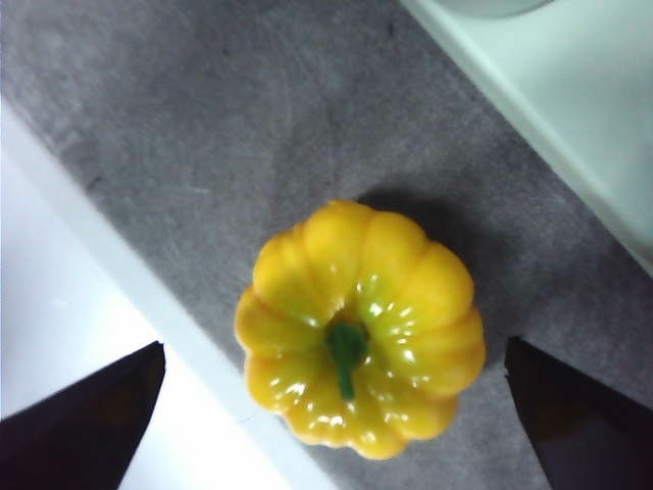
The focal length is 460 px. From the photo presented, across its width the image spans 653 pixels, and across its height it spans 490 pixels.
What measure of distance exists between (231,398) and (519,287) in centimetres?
12.8

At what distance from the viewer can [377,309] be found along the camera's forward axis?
0.132 m

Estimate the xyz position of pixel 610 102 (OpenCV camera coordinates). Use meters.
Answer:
(0.064, -0.033, 0.108)

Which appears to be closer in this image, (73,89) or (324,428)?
(324,428)

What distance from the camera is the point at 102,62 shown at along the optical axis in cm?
19.4

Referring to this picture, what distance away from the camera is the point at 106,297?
0.683ft

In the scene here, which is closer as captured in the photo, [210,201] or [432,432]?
[432,432]

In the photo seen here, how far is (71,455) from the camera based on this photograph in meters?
0.087

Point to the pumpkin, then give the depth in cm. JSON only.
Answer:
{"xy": [357, 327], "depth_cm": 13.4}

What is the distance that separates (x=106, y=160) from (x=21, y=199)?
4.9 centimetres

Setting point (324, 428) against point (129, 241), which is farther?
point (129, 241)

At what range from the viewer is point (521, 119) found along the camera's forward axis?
0.406 ft

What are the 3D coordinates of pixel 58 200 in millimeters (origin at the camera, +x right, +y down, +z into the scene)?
(-124, -19, 207)

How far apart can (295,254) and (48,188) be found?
0.451 ft

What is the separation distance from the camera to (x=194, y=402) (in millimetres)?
206

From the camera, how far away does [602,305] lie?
0.164 metres

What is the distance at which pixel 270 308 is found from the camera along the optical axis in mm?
139

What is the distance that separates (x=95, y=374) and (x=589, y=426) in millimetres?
102
